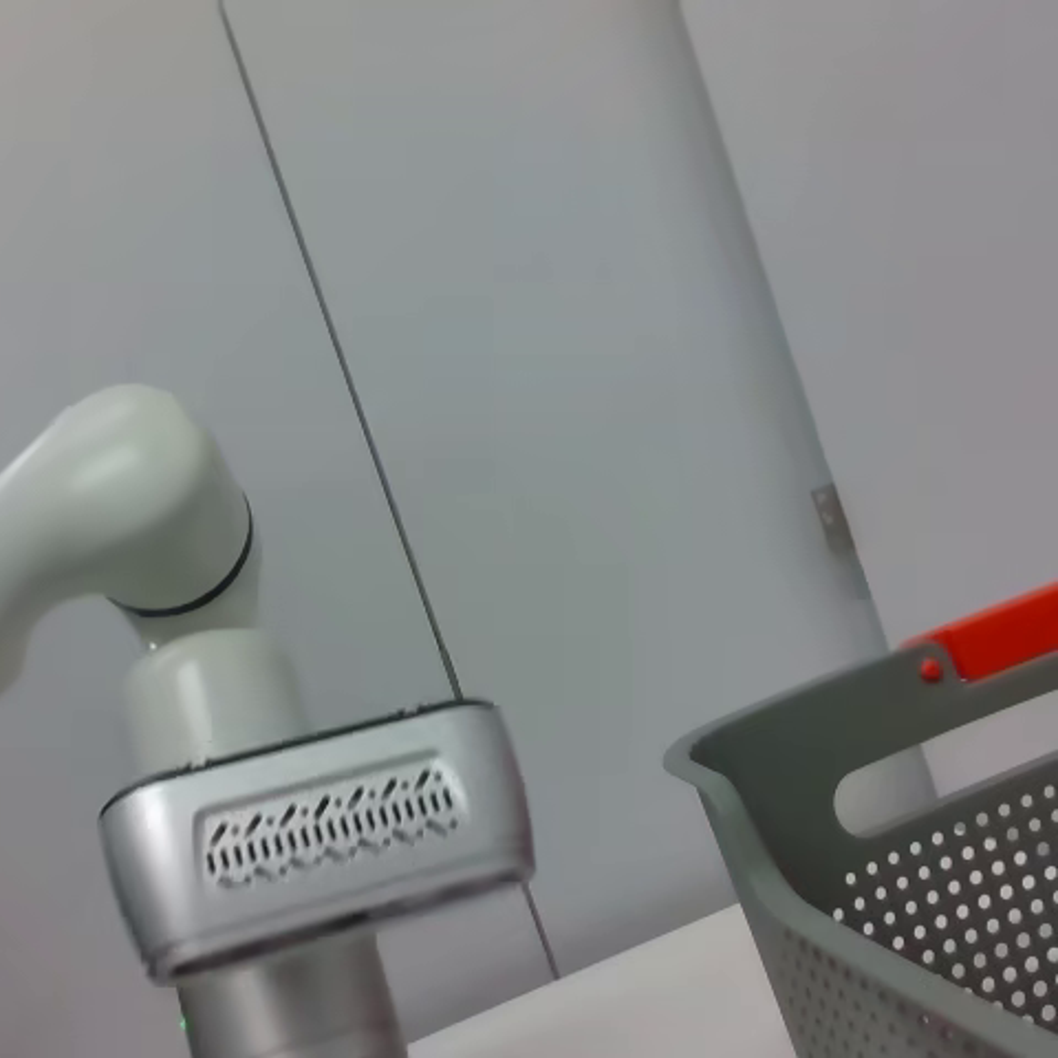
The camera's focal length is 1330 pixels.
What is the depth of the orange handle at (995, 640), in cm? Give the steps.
Actual span ≈ 2.4 cm
Edges: (984, 612), (1007, 669)
Span in pixels = √((1007 - 984)² + (669 - 612)²) = 61 px
Distance = focal length · actual span / span in pixels = 1330 · 2.4 / 61 = 52.3 cm
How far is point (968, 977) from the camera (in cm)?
52.0
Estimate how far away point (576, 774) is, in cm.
84.1
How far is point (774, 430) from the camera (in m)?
0.842
